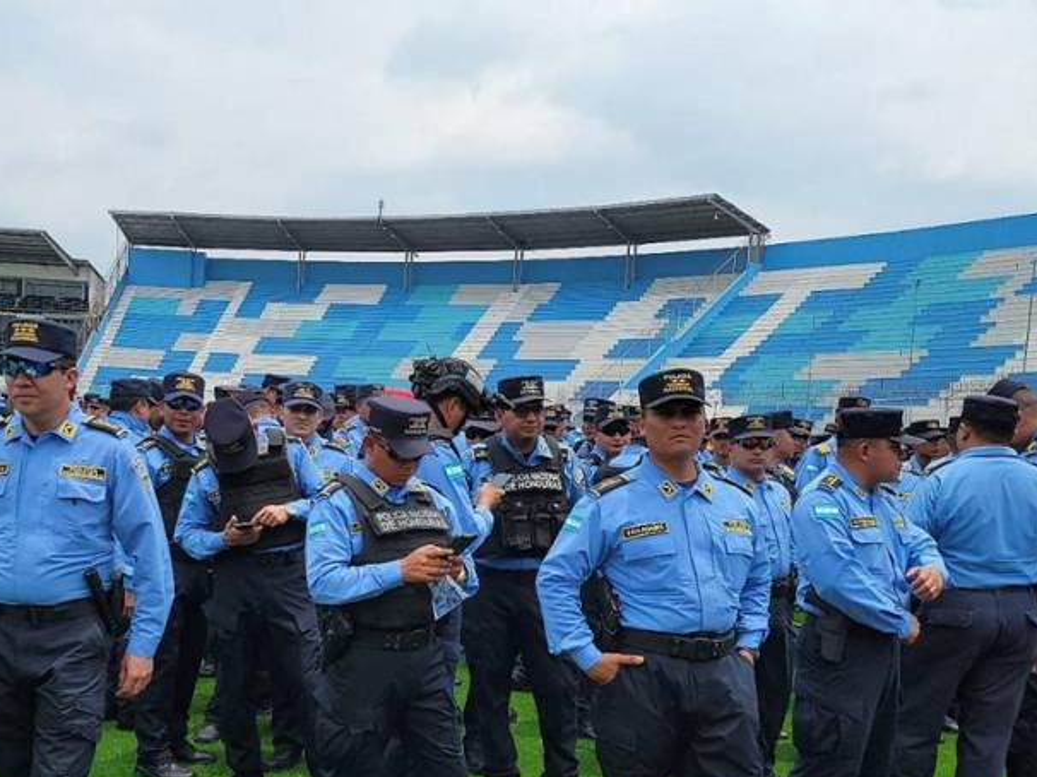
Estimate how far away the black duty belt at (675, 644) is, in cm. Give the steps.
Endpoints: (616, 642), (735, 649)
Physical size ≈ 39.1 cm
Size in the image = √((735 − 616)² + (649 − 642)²) = 119 px
Focal length ≈ 990 px
Distance from the camera = focal length × physical size ÷ size in the image = 990 × 39.1 ÷ 119 = 325.3 cm
